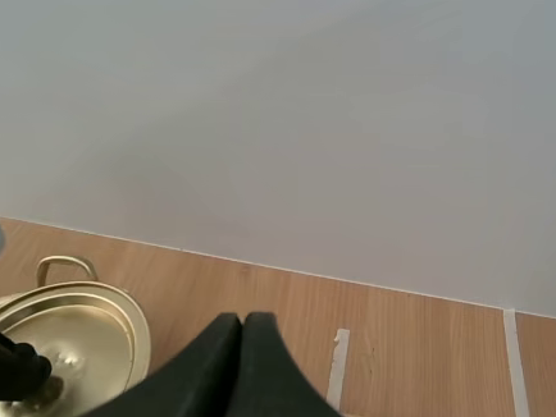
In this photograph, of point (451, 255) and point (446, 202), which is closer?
point (446, 202)

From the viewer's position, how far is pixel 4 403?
1.147ft

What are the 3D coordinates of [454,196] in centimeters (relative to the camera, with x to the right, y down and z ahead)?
(14.5, -1.0, 40.3)

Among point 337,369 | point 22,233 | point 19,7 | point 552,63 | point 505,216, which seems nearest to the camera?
point 552,63

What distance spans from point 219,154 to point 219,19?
12.5cm

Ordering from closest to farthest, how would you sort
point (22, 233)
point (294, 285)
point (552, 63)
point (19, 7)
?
point (552, 63) < point (19, 7) < point (294, 285) < point (22, 233)

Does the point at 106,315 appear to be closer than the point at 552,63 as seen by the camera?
No

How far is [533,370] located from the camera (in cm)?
44.9

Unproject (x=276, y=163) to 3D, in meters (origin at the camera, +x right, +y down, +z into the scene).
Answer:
(-0.001, -0.039, 0.423)

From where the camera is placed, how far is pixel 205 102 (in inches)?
15.48

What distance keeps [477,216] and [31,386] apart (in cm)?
36.0

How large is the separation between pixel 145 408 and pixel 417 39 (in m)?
0.300

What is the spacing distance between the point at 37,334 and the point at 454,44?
37.1 cm

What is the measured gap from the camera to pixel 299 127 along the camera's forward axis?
0.389 meters

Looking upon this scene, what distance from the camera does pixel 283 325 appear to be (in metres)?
0.484

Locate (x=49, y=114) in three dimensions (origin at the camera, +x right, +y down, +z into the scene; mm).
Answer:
(-201, -83, 444)

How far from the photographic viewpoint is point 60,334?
0.393 metres

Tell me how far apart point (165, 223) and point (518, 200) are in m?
0.336

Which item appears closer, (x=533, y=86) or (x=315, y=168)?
(x=533, y=86)

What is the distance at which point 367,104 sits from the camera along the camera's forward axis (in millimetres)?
358

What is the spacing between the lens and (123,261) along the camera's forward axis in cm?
54.0

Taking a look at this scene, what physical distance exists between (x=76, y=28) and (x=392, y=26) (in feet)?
0.757

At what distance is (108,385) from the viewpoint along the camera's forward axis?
361 millimetres
